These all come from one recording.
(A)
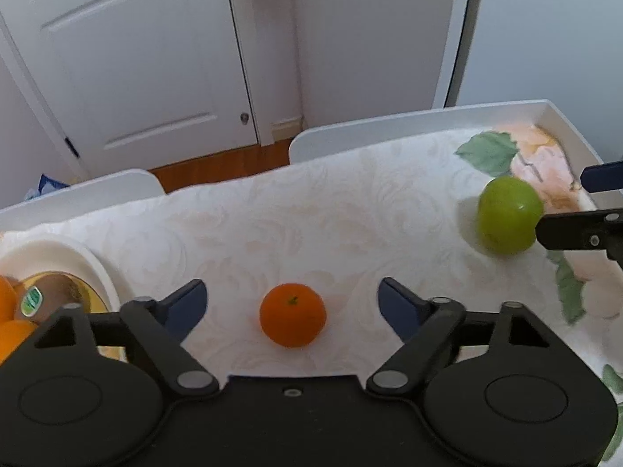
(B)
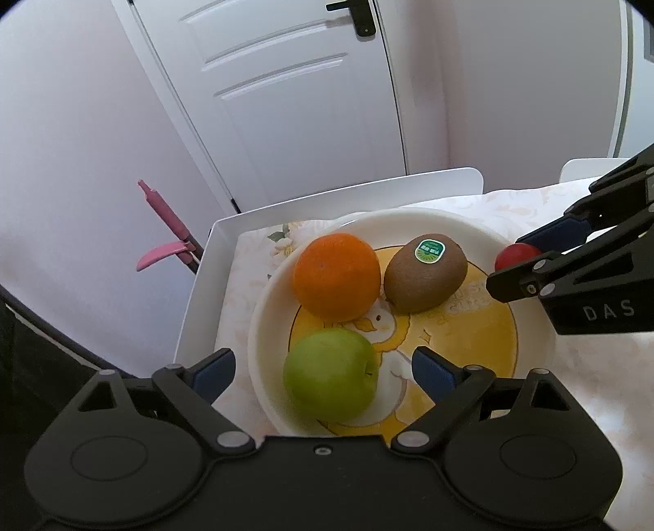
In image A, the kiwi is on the left.
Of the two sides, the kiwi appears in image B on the right.
